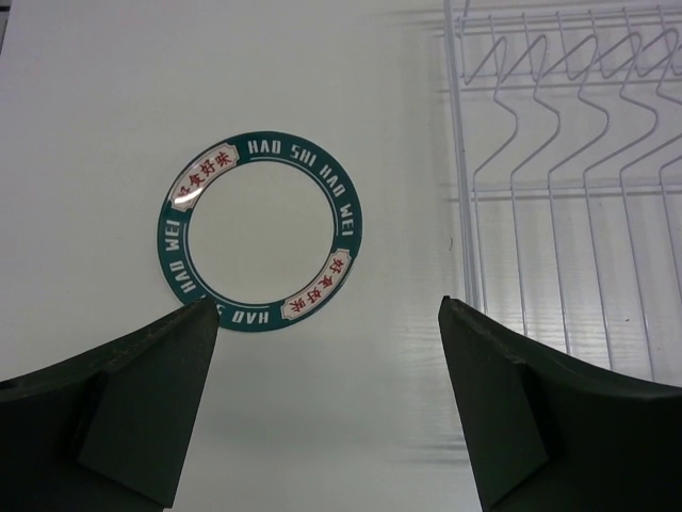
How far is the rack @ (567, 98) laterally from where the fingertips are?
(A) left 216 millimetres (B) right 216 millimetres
(B)
